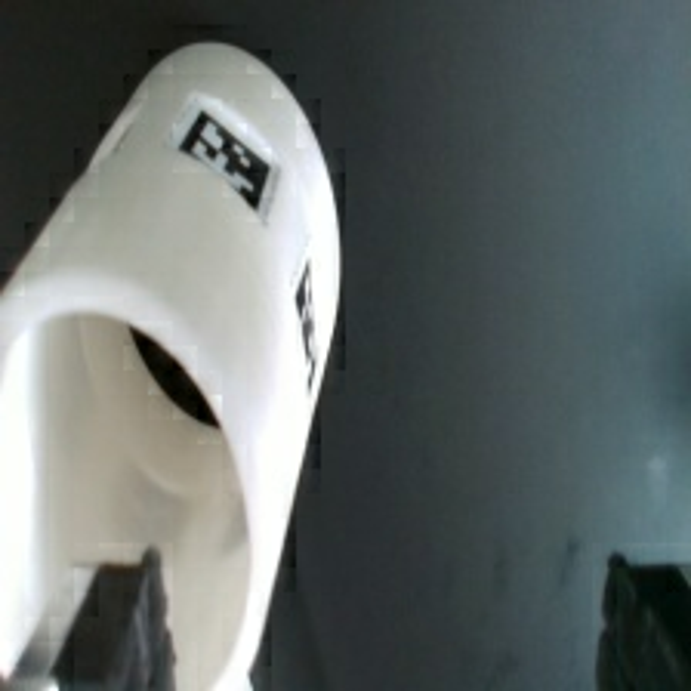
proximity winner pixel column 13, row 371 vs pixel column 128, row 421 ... pixel column 13, row 371
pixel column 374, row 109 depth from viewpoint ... 17.7 cm
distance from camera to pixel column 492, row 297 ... 19.2 cm
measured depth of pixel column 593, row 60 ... 17.5 cm
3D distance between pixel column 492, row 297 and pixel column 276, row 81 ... 9.4 cm
